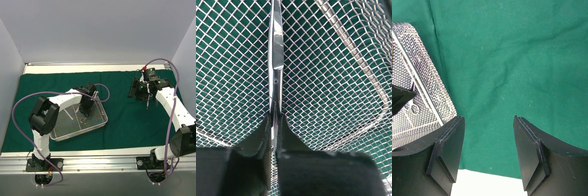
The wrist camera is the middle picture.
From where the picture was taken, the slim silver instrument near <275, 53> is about 10.9 centimeters away.
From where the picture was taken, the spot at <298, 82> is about 13.3 centimeters away.
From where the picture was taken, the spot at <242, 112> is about 14.4 centimeters away.
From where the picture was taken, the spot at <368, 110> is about 16.4 centimeters away.
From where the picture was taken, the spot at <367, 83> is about 14.3 centimeters away.
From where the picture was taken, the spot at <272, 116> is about 13.5 centimeters away.
